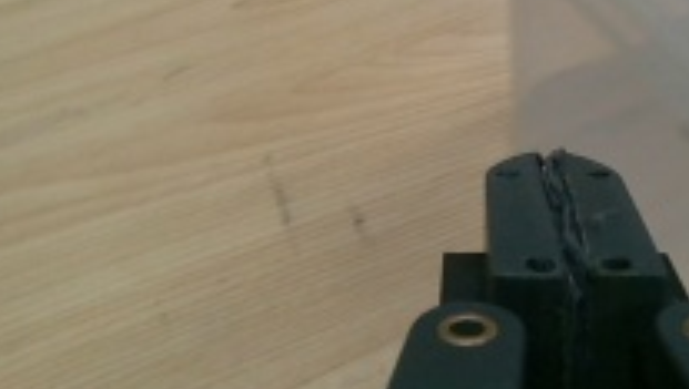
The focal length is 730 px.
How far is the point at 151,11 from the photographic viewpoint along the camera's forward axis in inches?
12.00

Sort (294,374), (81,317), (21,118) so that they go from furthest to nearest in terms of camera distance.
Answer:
(21,118), (81,317), (294,374)

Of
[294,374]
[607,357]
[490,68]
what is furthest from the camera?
[490,68]

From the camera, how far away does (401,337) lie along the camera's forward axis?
207 millimetres

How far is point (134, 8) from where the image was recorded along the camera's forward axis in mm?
307

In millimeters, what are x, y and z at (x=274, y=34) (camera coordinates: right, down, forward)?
(-26, -62, 287)

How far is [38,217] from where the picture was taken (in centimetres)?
25.4

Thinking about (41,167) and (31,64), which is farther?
(31,64)

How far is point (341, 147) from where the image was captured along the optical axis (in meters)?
0.250

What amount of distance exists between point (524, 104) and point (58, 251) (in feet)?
0.521

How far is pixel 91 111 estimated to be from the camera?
0.278 m

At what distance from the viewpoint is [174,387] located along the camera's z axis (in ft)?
0.695

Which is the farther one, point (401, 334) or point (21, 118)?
point (21, 118)

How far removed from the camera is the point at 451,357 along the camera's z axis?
0.069 meters

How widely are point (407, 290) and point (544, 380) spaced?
0.136m

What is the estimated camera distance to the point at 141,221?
24.6cm

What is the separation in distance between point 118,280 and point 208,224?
0.031m

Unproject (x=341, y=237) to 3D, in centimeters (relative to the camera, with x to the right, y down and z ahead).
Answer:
(0.0, 1.3, 22.9)

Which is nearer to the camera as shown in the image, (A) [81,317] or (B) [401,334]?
(B) [401,334]

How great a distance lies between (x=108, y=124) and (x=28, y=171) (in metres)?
0.030

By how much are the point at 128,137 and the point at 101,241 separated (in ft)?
0.137

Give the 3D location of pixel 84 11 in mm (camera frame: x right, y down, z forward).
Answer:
(-102, -74, 310)

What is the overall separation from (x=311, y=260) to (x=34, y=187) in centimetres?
10.1
